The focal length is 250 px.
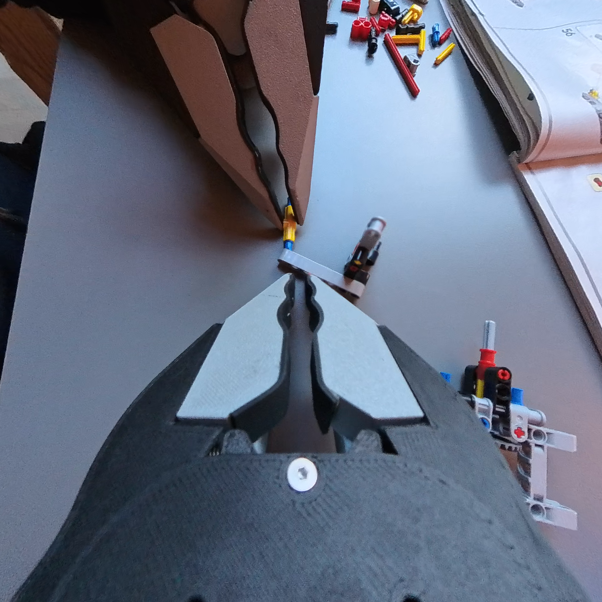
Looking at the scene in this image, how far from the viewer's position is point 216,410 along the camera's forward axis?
0.066m

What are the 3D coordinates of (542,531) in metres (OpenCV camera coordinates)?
(0.122, 0.117, 0.128)

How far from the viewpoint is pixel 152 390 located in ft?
0.231

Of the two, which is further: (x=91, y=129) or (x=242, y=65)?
(x=91, y=129)

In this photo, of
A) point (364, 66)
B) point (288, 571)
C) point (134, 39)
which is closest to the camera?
point (288, 571)

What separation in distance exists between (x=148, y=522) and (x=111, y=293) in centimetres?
14.6

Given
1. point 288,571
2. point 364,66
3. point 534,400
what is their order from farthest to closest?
point 364,66, point 534,400, point 288,571

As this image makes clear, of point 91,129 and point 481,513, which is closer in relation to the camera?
point 481,513

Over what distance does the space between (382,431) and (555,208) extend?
8.21 inches

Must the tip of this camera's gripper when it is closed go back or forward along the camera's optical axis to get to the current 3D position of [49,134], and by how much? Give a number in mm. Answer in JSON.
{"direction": "forward", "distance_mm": 25}

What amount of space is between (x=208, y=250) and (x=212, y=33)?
0.328 feet

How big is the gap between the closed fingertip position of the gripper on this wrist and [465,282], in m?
0.105

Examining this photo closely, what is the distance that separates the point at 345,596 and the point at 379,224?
125mm

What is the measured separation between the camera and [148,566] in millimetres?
39

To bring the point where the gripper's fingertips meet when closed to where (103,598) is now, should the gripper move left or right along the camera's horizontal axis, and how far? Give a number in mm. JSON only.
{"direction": "left", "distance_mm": 28}

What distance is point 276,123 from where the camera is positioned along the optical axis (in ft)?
0.431

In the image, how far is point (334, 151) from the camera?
18.2 centimetres

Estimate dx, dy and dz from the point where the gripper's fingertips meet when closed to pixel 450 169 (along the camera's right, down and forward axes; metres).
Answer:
(0.107, -0.080, 0.028)

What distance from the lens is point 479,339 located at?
152 millimetres

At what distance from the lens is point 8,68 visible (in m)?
1.072

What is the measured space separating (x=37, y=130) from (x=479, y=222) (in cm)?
49.4

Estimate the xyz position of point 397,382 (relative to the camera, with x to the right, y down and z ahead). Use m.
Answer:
(0.028, 0.024, 0.074)

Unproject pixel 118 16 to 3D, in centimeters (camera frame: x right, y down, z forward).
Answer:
(-7.6, -11.9, 10.5)

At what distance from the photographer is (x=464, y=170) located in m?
0.181

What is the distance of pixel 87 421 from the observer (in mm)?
135

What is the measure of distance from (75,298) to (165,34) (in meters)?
0.143

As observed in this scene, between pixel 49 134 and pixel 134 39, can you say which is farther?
pixel 49 134
